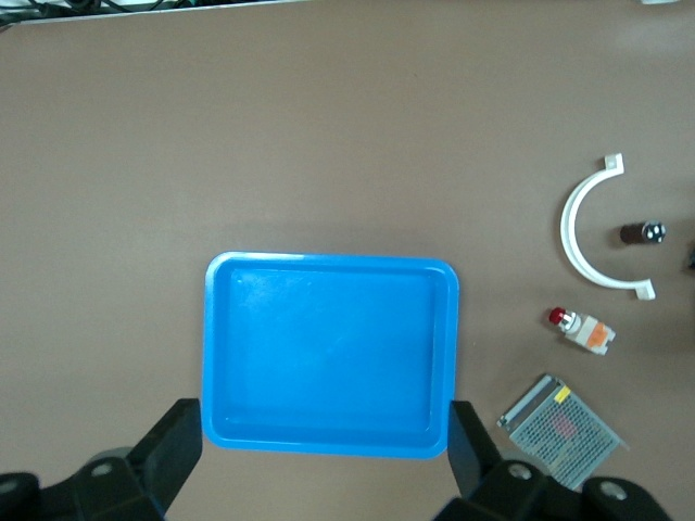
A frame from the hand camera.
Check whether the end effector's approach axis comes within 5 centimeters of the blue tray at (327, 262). yes
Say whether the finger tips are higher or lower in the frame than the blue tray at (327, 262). lower
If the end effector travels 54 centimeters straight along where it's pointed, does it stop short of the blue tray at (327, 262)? no
